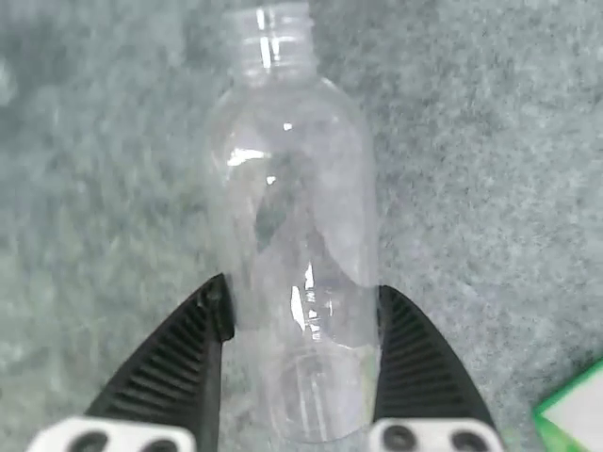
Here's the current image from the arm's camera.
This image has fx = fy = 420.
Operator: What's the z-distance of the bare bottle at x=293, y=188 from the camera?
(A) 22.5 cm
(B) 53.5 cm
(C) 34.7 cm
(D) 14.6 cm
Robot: (D) 14.6 cm
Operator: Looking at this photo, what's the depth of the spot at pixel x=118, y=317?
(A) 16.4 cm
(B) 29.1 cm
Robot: (A) 16.4 cm
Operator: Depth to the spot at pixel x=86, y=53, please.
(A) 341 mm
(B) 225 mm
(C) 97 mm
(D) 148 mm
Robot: (D) 148 mm
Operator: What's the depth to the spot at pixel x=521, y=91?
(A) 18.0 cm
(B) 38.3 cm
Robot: (A) 18.0 cm
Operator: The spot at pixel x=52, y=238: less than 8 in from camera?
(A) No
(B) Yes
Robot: (B) Yes
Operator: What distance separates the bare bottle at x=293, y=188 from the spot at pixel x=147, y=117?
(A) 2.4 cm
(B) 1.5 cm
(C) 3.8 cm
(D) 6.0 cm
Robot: (D) 6.0 cm
